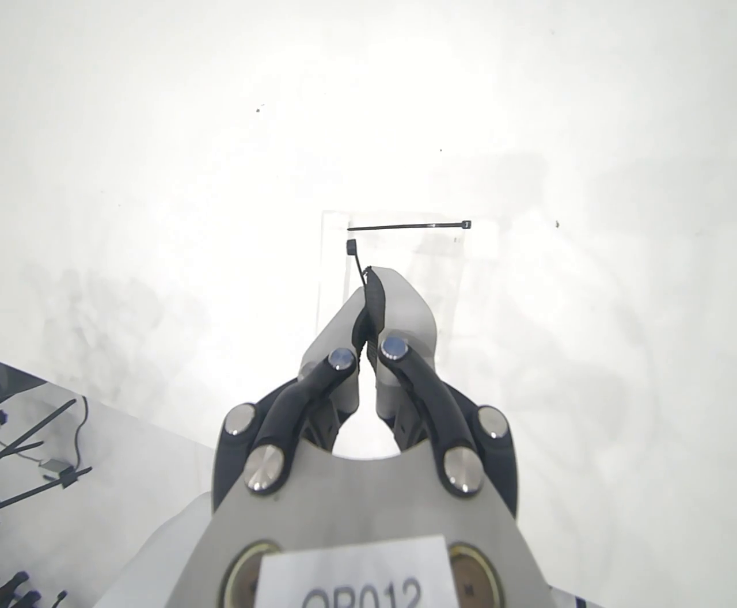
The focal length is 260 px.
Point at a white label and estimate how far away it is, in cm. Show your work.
Location: (407, 573)
Edges: (259, 572), (451, 572)
Apparent size = 451 - 259 = 192 px
Real size ≈ 3.2 cm
Depth = focal length * real size / apparent size = 260 * 3.2 / 192 = 4.3 cm
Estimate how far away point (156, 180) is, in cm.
25.7
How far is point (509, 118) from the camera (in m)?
0.17
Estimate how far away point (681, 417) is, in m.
0.17
